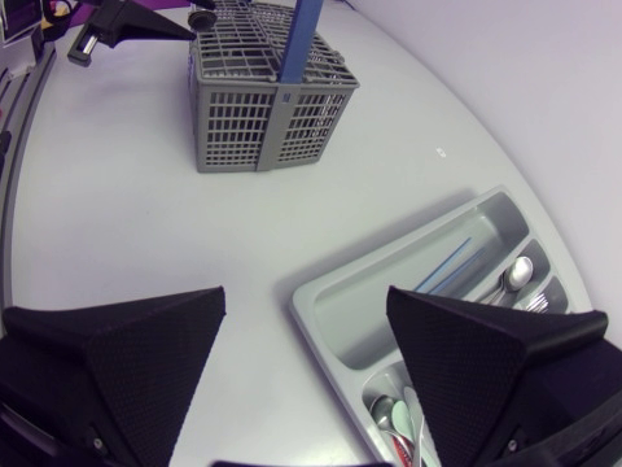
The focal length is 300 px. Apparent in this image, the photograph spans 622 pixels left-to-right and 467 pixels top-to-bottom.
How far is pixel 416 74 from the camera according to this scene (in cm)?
61.7

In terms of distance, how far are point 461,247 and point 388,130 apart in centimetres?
21.4

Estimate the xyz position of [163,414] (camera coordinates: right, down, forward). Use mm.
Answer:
(-37, 47, 58)

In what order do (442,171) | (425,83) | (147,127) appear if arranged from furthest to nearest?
(425,83) > (442,171) > (147,127)

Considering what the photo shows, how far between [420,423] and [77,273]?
1.111 feet

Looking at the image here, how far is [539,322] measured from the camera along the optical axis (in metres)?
0.047

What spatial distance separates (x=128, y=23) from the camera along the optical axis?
156 mm

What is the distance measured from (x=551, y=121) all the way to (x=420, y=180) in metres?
0.408

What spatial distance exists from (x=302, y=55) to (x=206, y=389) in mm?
270

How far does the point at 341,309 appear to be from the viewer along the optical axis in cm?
26.4

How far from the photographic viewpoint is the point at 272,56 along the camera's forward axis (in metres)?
0.228

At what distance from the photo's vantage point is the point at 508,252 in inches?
12.43

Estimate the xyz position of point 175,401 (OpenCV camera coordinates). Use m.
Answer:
(-0.037, 0.047, 0.065)

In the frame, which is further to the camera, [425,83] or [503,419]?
[425,83]

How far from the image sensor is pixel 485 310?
63 millimetres

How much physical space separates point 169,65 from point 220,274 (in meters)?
0.353

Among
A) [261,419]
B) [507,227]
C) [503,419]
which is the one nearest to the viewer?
[503,419]

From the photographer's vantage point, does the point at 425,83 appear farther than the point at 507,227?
Yes

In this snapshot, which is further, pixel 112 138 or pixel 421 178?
pixel 421 178

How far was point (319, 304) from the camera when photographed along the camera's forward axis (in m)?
0.256

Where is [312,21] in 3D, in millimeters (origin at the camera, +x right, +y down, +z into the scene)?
(2, -154, 175)

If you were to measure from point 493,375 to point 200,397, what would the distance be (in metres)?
0.212

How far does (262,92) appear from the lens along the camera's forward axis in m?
0.218
